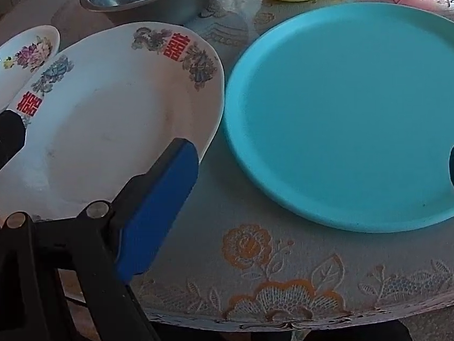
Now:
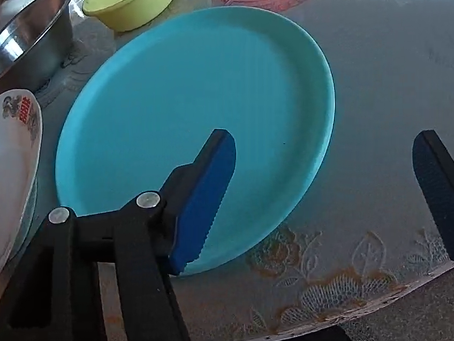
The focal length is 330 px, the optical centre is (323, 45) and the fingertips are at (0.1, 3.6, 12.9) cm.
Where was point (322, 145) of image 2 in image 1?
out of view
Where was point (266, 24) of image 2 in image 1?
[451, 33]
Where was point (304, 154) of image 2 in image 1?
out of view
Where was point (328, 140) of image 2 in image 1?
out of view
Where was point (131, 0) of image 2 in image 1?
out of view
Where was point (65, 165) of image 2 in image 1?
[234, 114]
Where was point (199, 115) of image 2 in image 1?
[389, 100]
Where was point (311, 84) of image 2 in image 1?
out of view
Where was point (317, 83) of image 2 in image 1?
out of view
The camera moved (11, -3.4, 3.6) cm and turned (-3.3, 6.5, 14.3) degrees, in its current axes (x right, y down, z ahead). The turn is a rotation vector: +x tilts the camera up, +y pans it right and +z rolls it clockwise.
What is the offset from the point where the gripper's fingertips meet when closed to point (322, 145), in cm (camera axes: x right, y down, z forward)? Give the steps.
Same point in image 1: out of view, so can't triangulate
Estimated depth ≈ 15.6 cm
Right of the camera ≈ 0.0 cm
Down from the camera ≈ 4.9 cm
From the fingertips = (right, down, depth) - fingertips = (0.0, 4.9, 15.6) - (0.1, 3.6, 12.9) = (-0.1, 1.3, 2.7) cm
Is that point where the fingertips would close? no
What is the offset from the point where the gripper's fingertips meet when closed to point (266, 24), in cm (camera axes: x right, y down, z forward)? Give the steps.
Same point in image 1: (451, 33)
Lens distortion: small
Corrected for the turn = (451, 33) rotated by (3.3, -6.5, -14.3) degrees = (402, -11)
Parallax in x = 402 - 266 = 136 px
Pixels from centre = 402 - 323 = 79 px
Depth = (focal length * move right - pixels from centre * move ahead) / parallax = (330 * 11 - 79 * 3.6) / 136 = (3630 - 284.4) / 136 = 3345.6 / 136 = 24.6 cm
Right of the camera = (x - centre x) * depth / focal length = (266 - 323) * 24.6 / 330 = -4.2 cm
Down from the camera = (y - centre y) * depth / focal length = (24 - 45) * 24.6 / 330 = -1.6 cm
From the fingertips = (right, down, depth) - fingertips = (-4.2, -1.6, 24.6) - (0.1, 3.6, 12.9) = (-4.3, -5.2, 11.7) cm
Is that point where the fingertips would close? no
